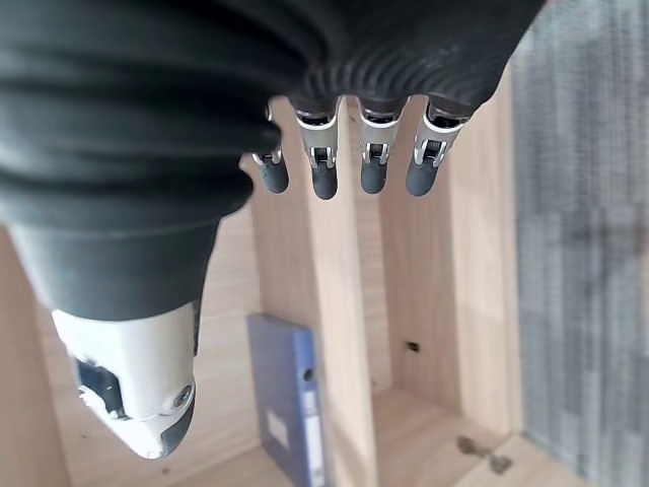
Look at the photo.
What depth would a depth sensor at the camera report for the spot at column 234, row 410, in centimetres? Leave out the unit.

67.8

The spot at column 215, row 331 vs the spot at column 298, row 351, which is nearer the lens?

spot at column 298, row 351

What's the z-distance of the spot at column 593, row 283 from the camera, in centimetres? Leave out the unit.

58.1

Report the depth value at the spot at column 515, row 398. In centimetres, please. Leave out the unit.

68.1

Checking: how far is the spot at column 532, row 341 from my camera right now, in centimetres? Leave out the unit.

67.5

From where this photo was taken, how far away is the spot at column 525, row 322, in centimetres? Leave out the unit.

68.2

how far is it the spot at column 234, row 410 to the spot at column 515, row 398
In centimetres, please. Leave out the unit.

59.4

